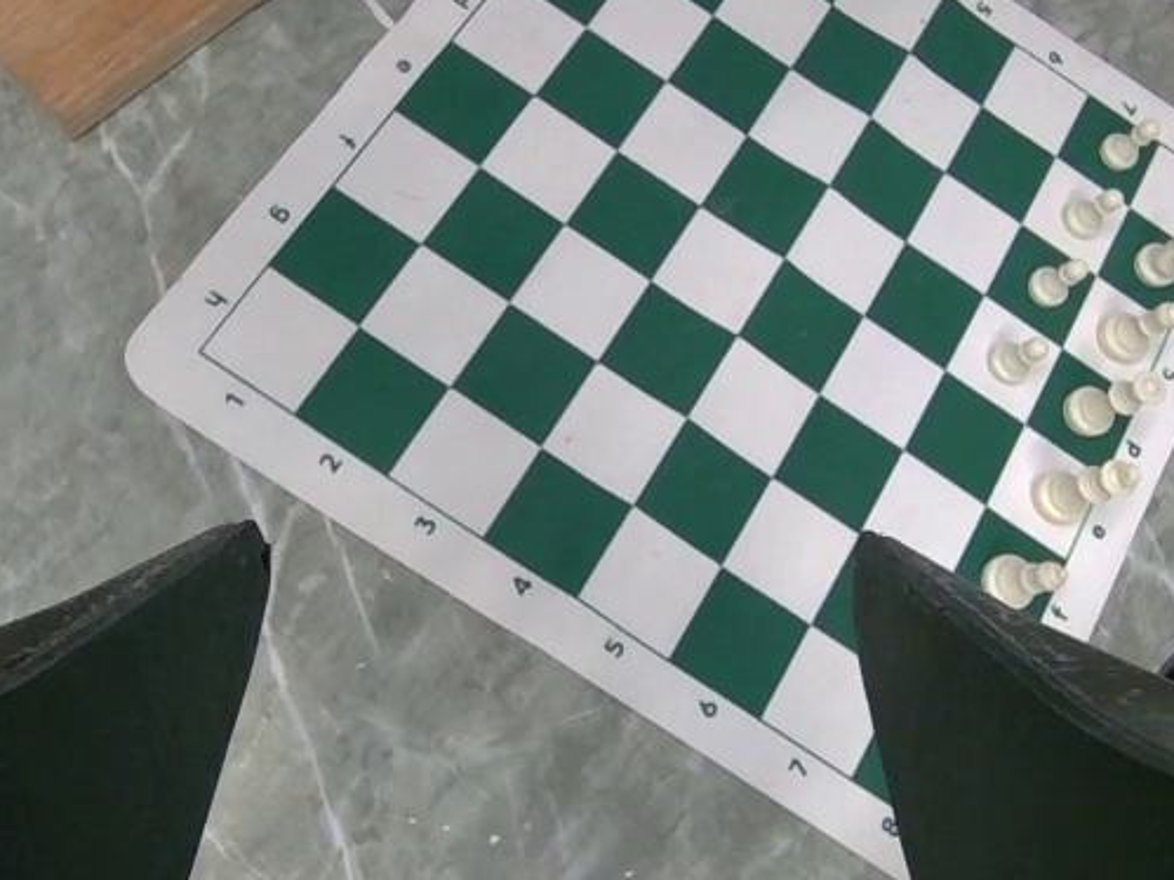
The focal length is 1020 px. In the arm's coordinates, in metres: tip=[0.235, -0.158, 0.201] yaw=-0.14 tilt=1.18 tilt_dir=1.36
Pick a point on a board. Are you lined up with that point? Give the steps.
Board: at (603, 297)
Where the gripper would land if it went straight down: (475, 651)
Offset right in the image ~ 0.039 m
Offset up in the image ~ 0.125 m
Image right, in the arm's axes = (cos(yaw), sin(yaw)) = (cos(-0.14), sin(-0.14)) = (0.990, -0.140)
Image up, in the arm's axes = (-sin(yaw), cos(yaw)) = (0.140, 0.990)
Move = offset right * image right + offset up * image up = 0.039 * (0.990, -0.140) + 0.125 * (0.140, 0.990) = (0.056, 0.118) m
Goal = tip + move = (0.235, -0.158) + (0.056, 0.118) = (0.291, -0.040) m
Distance to move = sqrt(0.056**2 + 0.118**2) = 0.131 m
Lined up (within 0.02 m)? 0.131 >= 0.02, so no
